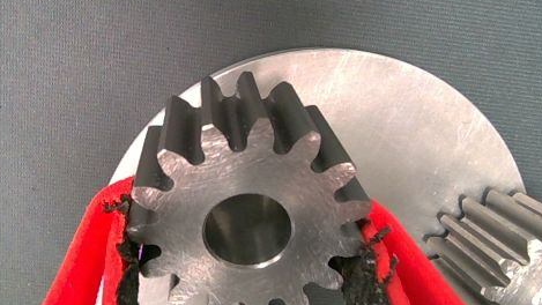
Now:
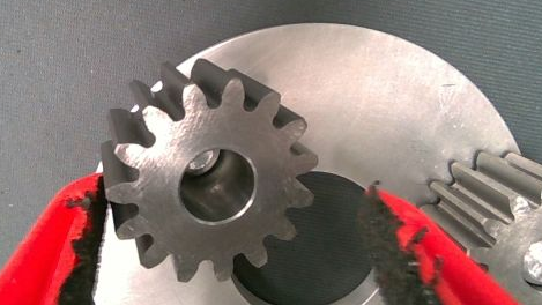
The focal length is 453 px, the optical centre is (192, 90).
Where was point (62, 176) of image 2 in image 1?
[51, 230]
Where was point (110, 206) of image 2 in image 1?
on the gripper
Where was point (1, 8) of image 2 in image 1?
out of view
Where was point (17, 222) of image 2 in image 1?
[7, 279]
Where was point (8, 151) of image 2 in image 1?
out of view
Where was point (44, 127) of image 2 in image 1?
[30, 182]
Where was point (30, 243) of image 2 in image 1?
on the gripper
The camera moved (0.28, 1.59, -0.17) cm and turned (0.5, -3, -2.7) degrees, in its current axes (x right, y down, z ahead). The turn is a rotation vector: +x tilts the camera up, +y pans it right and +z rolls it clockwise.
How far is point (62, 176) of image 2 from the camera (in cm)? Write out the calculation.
Match in image 1: (51, 230)
Lens distortion: small
Corrected for the turn = (51, 230) rotated by (-0.5, 3, 2.7) degrees = (70, 226)
Disparity in y = 226 - 176 = 50 px
Pixels from centre = 226 - 90 = 136 px
Depth = (focal length × move down - pixels from centre × move ahead) / disparity = (453 × 1.59 - 136 × (-0.17)) / 50 = (720.27 - (-23.12)) / 50 = 743.39 / 50 = 14.9 cm
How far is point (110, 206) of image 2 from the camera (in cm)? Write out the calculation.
Match in image 1: it moves with the camera, so can't triangulate
Depth by eye ≈ 9.0 cm
